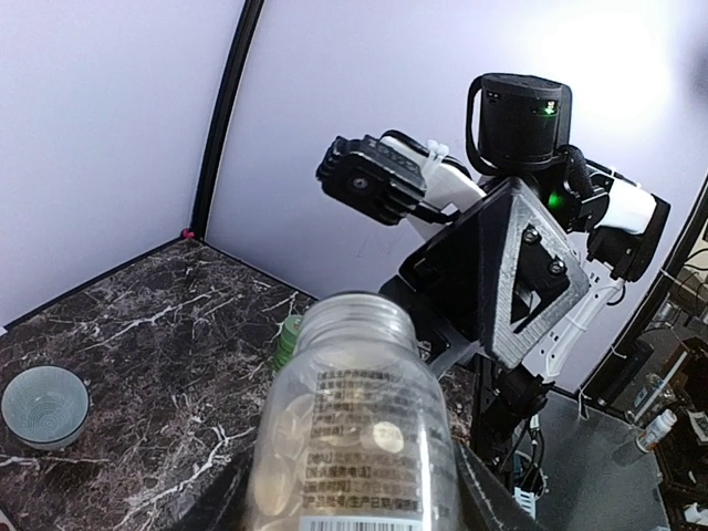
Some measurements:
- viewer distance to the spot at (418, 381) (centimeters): 8.9
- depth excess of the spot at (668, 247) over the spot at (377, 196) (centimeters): 38.2
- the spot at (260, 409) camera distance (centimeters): 49.8
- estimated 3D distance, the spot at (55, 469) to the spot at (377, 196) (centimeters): 44.4
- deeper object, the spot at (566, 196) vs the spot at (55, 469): spot at (55, 469)
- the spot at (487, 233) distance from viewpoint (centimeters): 16.1
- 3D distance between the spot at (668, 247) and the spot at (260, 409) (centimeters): 82.0
